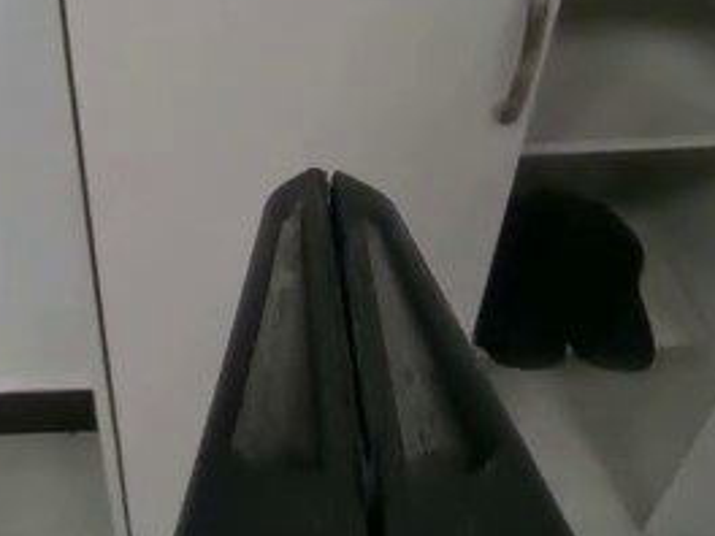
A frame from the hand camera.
From the viewpoint of this photo, the surface at column 301, row 139 is 47.4 cm away.
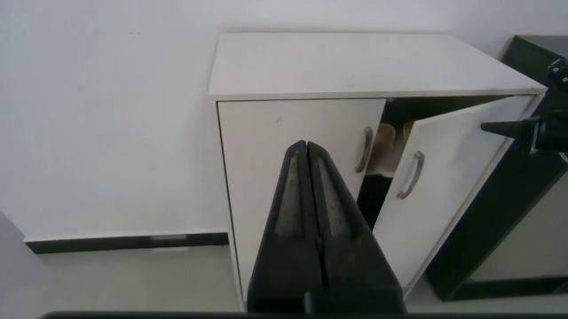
From the viewpoint of this photo, the surface at column 174, row 159 is 78.9 cm away.
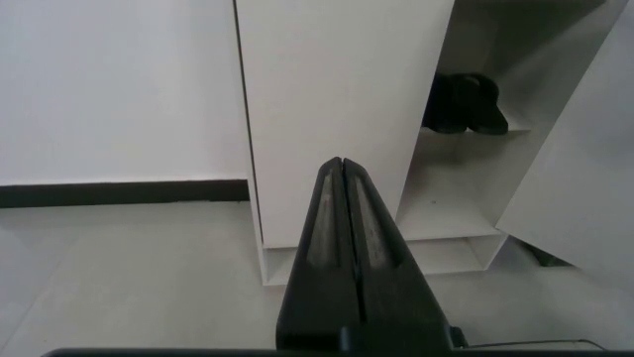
From the viewpoint of this photo, the surface at column 9, row 219 is 77.9 cm away.
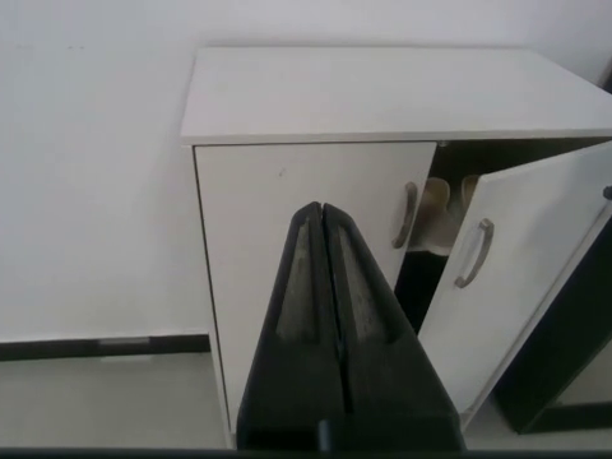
From the viewpoint of this photo, the surface at column 445, row 49 is 63.3 cm away.
